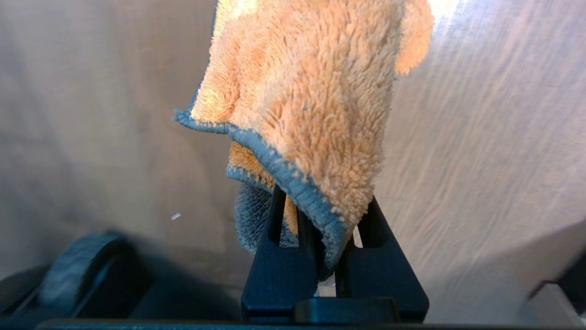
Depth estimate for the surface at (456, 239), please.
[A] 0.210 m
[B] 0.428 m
B
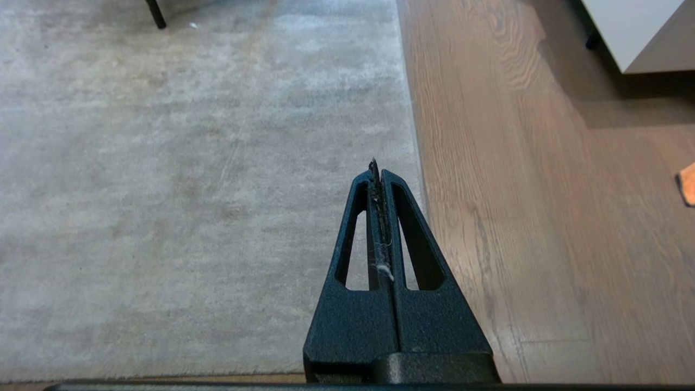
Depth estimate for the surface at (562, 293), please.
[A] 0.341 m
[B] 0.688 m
B
